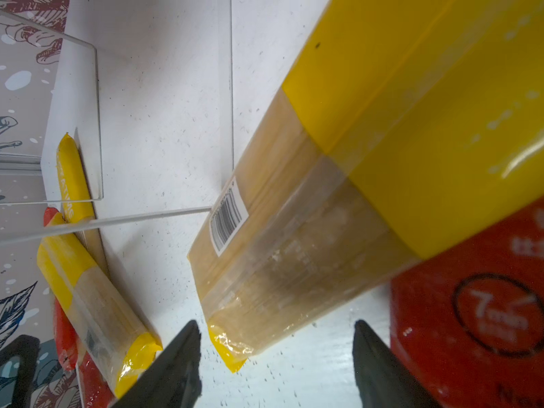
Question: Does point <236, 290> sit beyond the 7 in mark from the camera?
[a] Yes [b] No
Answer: [b]

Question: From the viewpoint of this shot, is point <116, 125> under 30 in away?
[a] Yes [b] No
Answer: [a]

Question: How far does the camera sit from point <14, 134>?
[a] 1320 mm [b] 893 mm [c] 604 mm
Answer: [c]

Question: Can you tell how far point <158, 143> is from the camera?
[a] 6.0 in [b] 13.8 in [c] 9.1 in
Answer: [c]

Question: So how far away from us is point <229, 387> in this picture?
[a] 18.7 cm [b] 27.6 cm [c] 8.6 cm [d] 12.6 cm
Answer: [a]

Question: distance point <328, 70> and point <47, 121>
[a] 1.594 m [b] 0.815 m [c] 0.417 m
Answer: [b]

